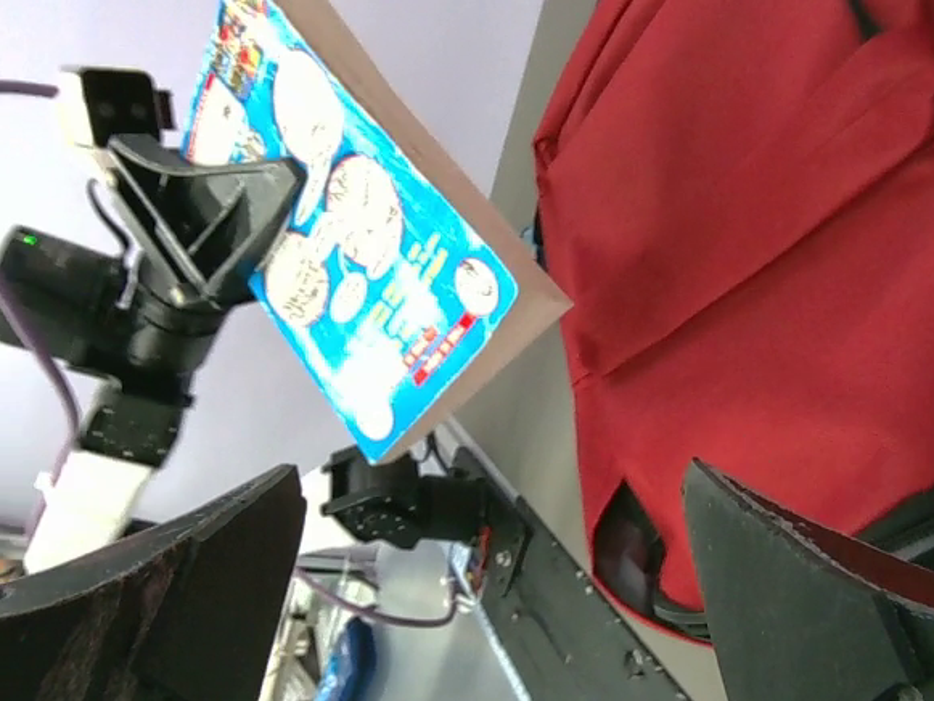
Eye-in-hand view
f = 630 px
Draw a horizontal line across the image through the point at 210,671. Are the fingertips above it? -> Yes.
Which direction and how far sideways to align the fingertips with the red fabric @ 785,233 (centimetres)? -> Right 13.0 centimetres.
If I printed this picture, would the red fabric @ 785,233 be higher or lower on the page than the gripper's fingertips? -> Higher.
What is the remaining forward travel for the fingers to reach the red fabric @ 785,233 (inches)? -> 6.3 inches.
